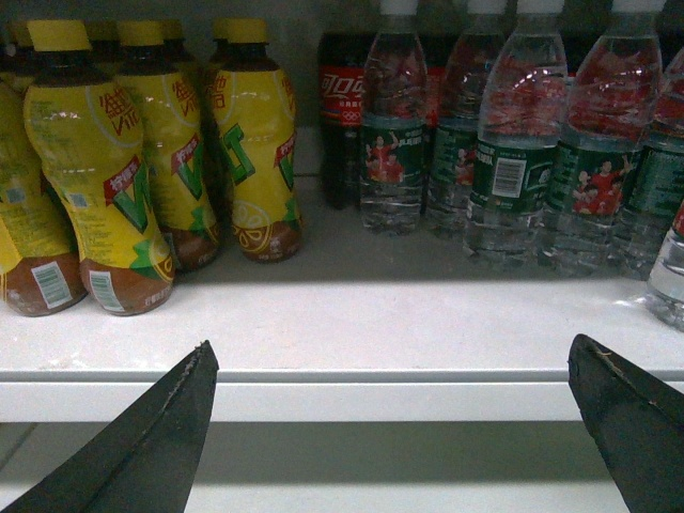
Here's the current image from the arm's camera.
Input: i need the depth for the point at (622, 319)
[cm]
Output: 34.0cm
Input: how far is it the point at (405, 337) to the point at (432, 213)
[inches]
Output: 7.1in
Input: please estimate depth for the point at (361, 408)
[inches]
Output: 11.4in
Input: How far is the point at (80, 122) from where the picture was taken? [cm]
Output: 25.9cm
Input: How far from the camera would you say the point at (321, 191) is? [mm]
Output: 560mm
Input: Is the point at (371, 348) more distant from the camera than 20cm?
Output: yes
